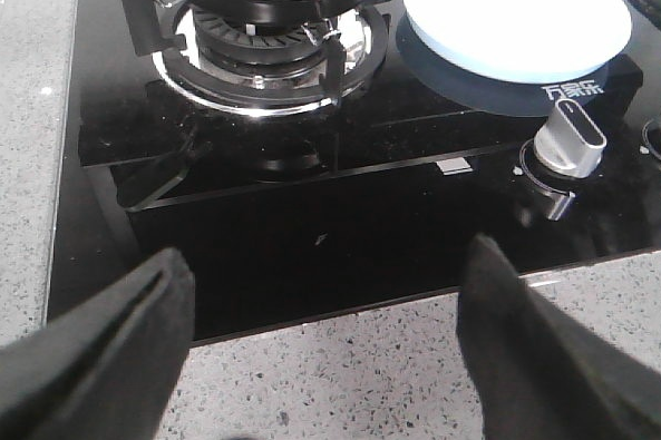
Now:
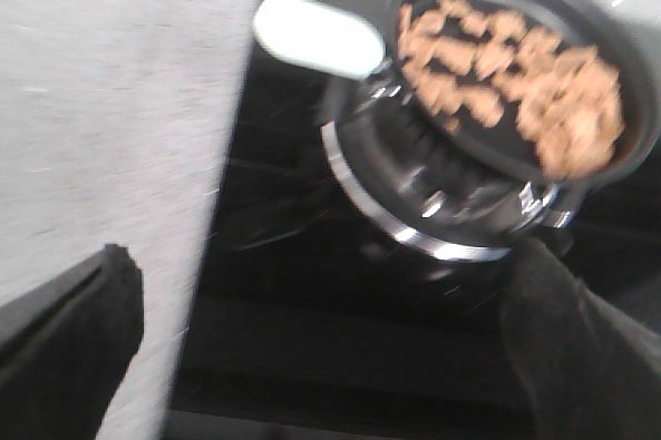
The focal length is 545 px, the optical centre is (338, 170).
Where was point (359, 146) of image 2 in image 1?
[181, 62]
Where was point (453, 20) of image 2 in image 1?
out of view
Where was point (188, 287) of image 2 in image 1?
[54, 203]
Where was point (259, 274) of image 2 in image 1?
[116, 176]
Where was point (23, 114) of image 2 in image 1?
out of view
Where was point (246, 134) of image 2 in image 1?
[86, 89]
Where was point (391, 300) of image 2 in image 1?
[240, 160]
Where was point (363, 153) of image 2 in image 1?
[186, 65]
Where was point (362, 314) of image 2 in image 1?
[216, 177]
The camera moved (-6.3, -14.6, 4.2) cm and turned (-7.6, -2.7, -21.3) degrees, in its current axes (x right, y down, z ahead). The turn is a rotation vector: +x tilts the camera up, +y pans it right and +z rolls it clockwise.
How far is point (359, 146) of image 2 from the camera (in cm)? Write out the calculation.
Same point in image 1: (181, 62)
Lens distortion: small
With the camera's turn undone = (181, 62) rotated by (7.6, 2.7, 21.3) degrees = (267, -60)
Parallax in y = -60 - 146 = -206 px
Pixels from centre = -60 - 170 = -230 px
Depth = (focal length × move down - pixels from centre × move ahead) / parallax = (545 × (-14.6) - (-230) × 4.2) / (-206) = (-7957 - (-966)) / (-206) = -6991 / (-206) = 33.9 cm
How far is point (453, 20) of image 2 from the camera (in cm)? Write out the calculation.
Same point in image 1: out of view, so can't triangulate
Estimated depth ≈ 34.8 cm
